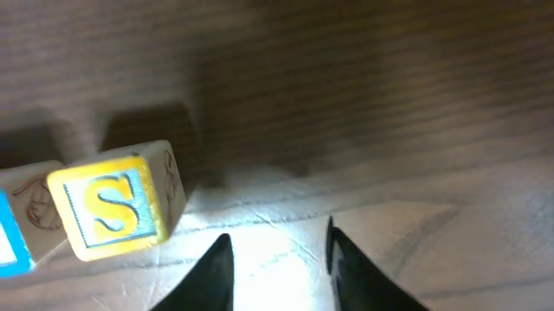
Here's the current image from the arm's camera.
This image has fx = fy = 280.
What's the spacing between the jaw tips and the cube at (118, 193) in cm? A rough figure will do.
5 centimetres
